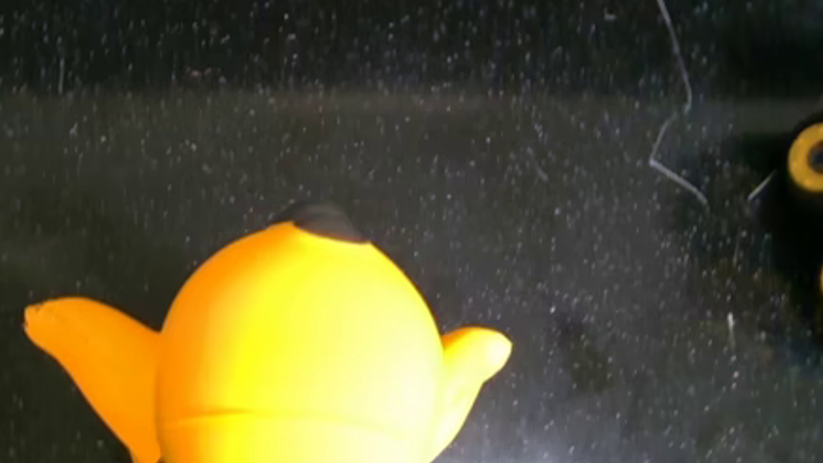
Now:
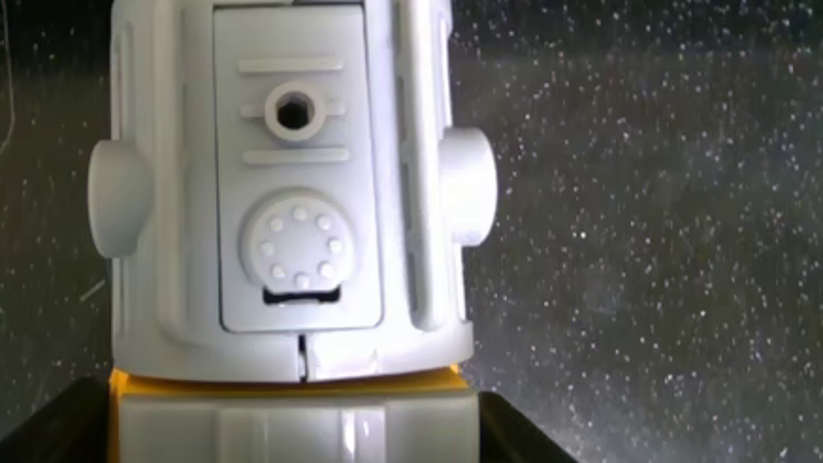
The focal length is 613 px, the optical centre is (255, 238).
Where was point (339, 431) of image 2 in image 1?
out of view
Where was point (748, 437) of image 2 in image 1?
out of view
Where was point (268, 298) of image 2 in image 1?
out of view
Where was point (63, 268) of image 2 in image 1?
[735, 179]
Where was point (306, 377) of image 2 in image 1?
out of view
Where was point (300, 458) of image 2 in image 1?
out of view
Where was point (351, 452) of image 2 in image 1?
out of view
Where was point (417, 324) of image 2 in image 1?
out of view
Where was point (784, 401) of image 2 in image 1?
out of view
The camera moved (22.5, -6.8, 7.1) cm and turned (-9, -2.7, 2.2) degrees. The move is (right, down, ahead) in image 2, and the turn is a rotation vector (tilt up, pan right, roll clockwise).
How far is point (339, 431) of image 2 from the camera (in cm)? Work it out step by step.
Same point in image 1: out of view, so can't triangulate
Estimated depth ≈ 7.1 cm
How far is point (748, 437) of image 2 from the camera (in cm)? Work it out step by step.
Same point in image 1: out of view, so can't triangulate
Estimated depth ≈ 13.3 cm
